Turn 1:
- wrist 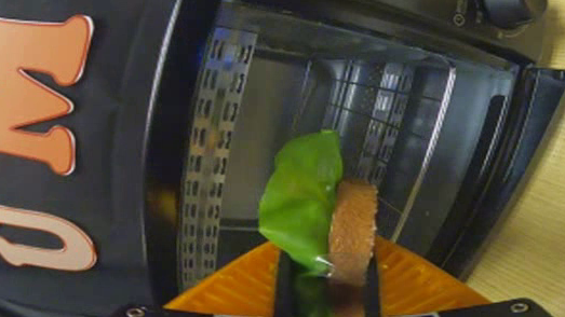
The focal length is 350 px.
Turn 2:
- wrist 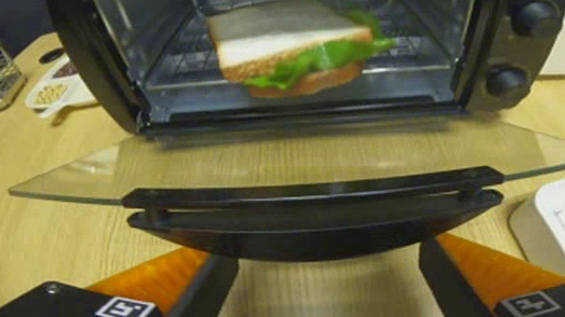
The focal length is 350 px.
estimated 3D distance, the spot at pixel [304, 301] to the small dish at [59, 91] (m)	0.446
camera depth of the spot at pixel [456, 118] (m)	0.297
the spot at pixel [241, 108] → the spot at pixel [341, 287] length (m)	0.192
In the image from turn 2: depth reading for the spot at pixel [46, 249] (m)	0.257
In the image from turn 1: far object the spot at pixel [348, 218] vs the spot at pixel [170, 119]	spot at pixel [170, 119]
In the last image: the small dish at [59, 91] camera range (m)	0.427
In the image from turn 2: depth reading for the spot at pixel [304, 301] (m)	0.216
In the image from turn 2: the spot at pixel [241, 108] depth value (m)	0.313
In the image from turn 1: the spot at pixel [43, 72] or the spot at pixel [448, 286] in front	spot at pixel [448, 286]
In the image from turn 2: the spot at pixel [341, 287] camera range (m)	0.220
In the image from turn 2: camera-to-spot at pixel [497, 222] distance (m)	0.232
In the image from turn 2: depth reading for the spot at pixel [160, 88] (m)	0.312
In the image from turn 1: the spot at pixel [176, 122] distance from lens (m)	0.146
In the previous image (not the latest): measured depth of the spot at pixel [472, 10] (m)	0.135
